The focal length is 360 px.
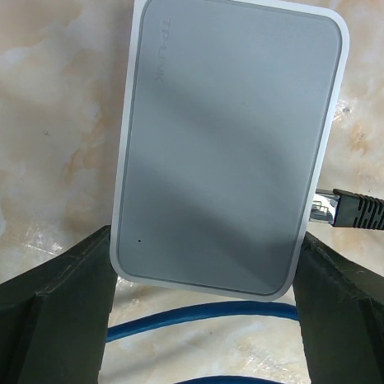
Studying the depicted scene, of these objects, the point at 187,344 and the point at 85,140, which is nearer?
the point at 85,140

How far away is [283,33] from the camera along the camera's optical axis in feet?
0.362

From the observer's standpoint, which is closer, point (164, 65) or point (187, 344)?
point (164, 65)

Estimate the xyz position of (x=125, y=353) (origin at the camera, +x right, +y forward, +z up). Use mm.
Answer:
(-32, 173, -78)

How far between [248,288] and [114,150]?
7.5 centimetres

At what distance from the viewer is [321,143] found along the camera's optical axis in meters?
0.119

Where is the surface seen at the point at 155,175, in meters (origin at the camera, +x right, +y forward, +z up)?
(-0.013, 0.124, 0.006)

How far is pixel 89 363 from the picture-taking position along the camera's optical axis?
110mm

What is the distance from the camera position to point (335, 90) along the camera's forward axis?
0.375ft

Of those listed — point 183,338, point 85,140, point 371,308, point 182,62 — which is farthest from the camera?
point 183,338

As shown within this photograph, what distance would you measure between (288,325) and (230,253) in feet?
0.273

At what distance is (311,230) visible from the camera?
17.1cm

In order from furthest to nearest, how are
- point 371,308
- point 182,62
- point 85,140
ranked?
point 85,140
point 182,62
point 371,308

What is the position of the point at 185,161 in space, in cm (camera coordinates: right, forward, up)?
(-0.2, 12.2, 1.1)

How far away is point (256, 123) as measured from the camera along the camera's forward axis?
0.118 m

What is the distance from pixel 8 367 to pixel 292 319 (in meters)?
0.151

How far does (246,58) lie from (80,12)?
63 mm

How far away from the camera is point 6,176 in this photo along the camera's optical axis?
140 millimetres

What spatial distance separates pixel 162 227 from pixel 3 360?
7.0cm

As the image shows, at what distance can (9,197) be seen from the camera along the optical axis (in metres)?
0.142

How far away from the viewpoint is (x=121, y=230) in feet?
0.423

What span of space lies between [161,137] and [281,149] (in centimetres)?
4.1

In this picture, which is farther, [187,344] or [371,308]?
[187,344]
